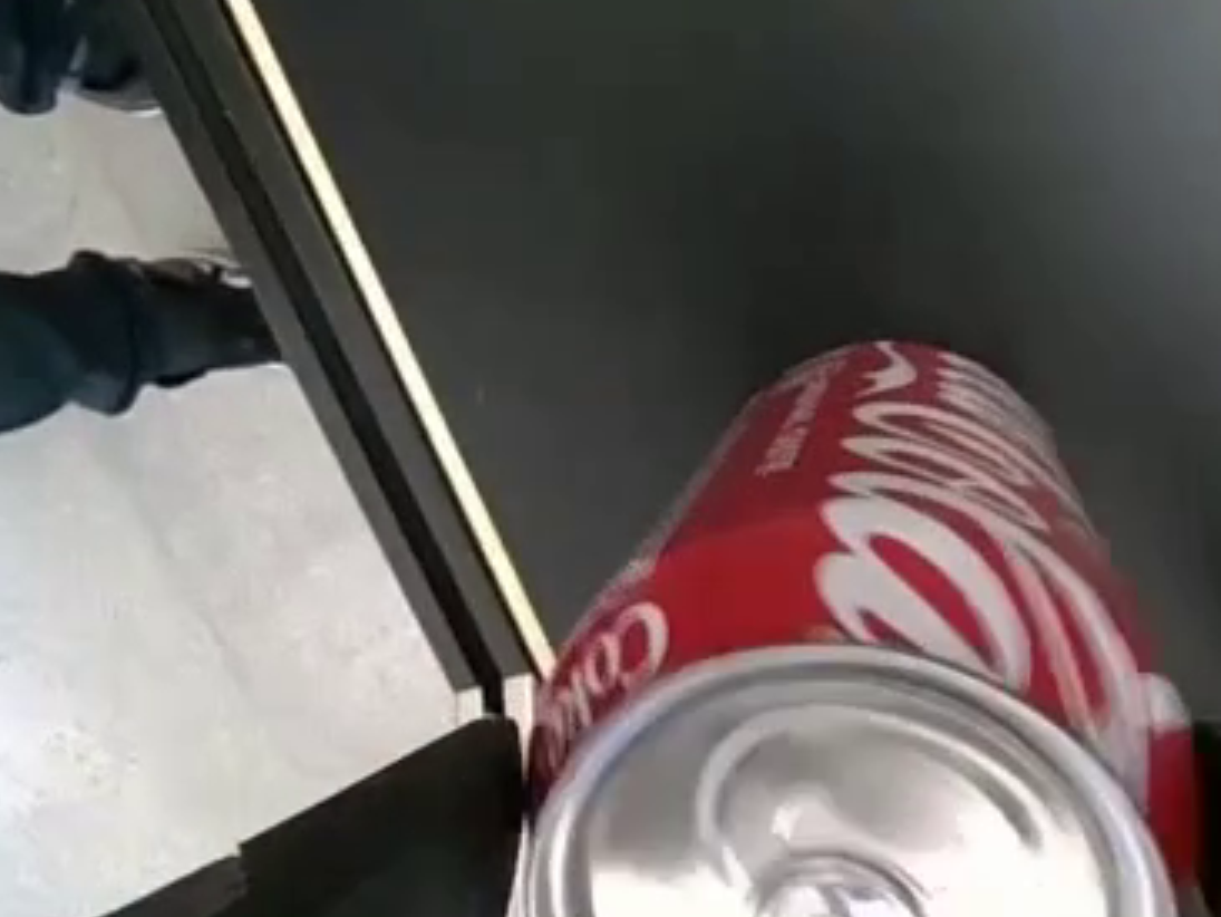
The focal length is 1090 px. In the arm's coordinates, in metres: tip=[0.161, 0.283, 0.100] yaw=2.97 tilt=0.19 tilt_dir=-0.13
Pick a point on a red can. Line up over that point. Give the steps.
Red can: at (888, 814)
Going straight down, the gripper lands at: (858, 770)
Offset right in the picture ≈ 0.004 m
Offset up in the picture ≈ 0.011 m (as if seen from straight overhead; perspective puts the point's pixel below the landing spot)
Picture right, in the arm's axes = (cos(yaw), sin(yaw)) = (cos(2.97), sin(2.97)) = (-0.985, 0.171)
Picture up, in the arm's axes = (-sin(yaw), cos(yaw)) = (-0.171, -0.985)
Move = offset right × picture right + offset up × picture up = 0.004 × (-0.985, 0.171) + 0.011 × (-0.171, -0.985) = (-0.006, -0.010) m
Target = tip + move = (0.161, 0.283) + (-0.006, -0.010) = (0.155, 0.273) m
Distance to move = √((-0.006)² + (-0.010)²) = 0.012 m
Lined up to begin with (within 0.02 m)? 0.012 < 0.02, so yes
